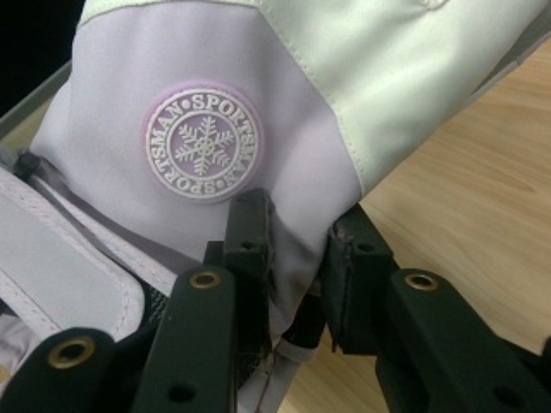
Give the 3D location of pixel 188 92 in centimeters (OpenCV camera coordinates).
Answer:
(-1.8, -2.4, 7.8)

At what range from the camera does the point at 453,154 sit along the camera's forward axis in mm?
283

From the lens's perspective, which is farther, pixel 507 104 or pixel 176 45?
pixel 507 104

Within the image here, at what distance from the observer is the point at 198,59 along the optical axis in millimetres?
77

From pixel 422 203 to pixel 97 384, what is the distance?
0.256 meters

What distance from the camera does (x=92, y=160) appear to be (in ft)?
0.279

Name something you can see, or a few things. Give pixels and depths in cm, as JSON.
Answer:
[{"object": "round snowflake badge", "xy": [204, 143], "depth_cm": 8.3}]

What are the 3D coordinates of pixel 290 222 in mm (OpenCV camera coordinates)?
(3, 4, 93)

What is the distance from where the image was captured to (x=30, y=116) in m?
0.305

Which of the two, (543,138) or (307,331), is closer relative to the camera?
(307,331)

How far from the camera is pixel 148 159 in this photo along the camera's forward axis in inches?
3.30

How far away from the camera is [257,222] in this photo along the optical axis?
8.2 cm

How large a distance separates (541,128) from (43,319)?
323 millimetres

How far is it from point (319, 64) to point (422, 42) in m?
0.022

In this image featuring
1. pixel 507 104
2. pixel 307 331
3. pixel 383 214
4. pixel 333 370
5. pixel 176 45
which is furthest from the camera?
pixel 507 104

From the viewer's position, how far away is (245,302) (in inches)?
2.98

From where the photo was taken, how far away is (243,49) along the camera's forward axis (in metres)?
0.077
